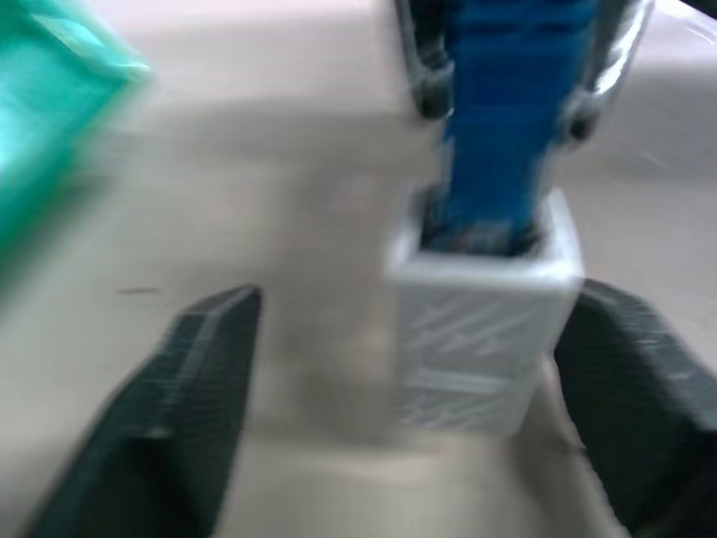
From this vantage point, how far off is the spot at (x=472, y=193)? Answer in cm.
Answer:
About 6.9cm
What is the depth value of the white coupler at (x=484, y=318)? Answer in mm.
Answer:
About 73mm
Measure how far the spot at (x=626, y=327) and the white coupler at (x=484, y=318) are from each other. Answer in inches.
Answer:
About 0.9in
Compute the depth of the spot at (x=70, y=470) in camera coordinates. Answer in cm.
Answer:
About 5.7cm
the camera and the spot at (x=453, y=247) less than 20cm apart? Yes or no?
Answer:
Yes
